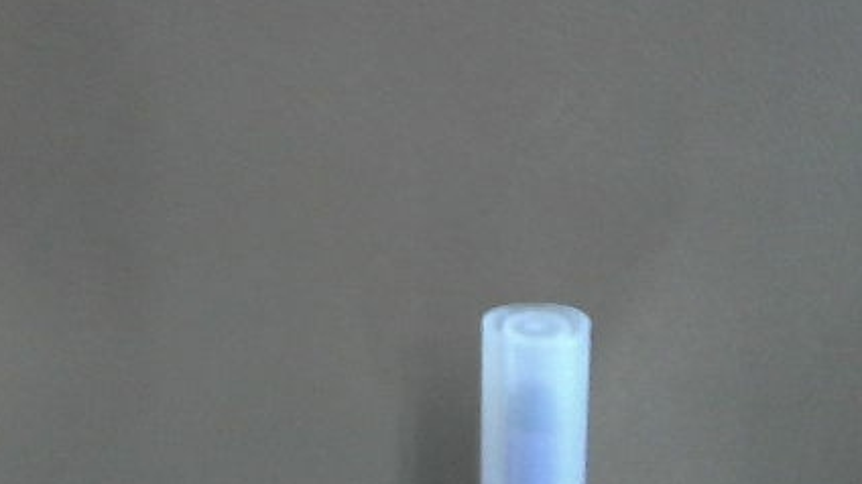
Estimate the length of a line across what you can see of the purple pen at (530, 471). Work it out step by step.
Physical size ≈ 1.5 cm
Opposite edges: (483, 471), (584, 472)
Size in pixels = √((584 − 483)² + (472 − 471)²) = 101 px
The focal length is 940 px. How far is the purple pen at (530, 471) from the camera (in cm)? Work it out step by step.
Depth = focal length × physical size ÷ size in pixels = 940 × 1.5 ÷ 101 = 14.0 cm
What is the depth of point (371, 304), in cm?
18.5
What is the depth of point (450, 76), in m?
0.18
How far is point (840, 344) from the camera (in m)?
0.18
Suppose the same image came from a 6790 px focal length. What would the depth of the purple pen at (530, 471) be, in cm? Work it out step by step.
Depth = focal length × physical size ÷ size in pixels = 6790 × 1.5 ÷ 101 = 100.8 cm
